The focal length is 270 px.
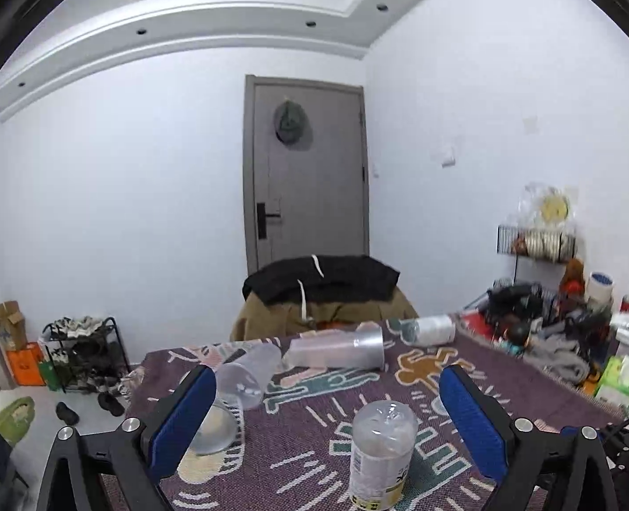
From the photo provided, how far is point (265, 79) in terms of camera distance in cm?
161.1

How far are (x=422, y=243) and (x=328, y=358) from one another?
1100 millimetres

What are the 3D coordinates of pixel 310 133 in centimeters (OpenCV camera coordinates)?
(-3.5, -85.3, 176.7)

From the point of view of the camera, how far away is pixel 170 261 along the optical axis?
5.293 ft

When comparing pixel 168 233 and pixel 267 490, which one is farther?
pixel 168 233

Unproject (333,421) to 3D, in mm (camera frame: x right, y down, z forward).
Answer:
(27, 250, 357)

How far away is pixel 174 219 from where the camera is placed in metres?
1.59

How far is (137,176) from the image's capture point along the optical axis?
4.820 ft

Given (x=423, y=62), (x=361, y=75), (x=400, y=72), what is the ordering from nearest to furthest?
(x=423, y=62) < (x=400, y=72) < (x=361, y=75)

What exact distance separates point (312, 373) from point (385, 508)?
320 mm

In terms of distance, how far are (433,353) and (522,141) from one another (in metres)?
0.85

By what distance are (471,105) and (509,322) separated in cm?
94.7

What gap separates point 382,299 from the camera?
2.620 feet

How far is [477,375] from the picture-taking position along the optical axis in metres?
0.43

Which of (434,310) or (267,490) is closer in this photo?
(267,490)

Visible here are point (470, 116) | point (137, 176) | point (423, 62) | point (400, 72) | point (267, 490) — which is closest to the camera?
point (267, 490)

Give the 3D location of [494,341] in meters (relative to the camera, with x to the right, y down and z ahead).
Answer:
(0.439, 0.198, 0.534)

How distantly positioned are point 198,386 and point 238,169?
1760 millimetres

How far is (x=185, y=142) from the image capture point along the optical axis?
60.67 inches

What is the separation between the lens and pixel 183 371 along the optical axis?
47.5 centimetres

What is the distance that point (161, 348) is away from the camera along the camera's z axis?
1.64 meters

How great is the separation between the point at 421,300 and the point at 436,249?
0.32 meters

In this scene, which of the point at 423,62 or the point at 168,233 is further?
the point at 168,233
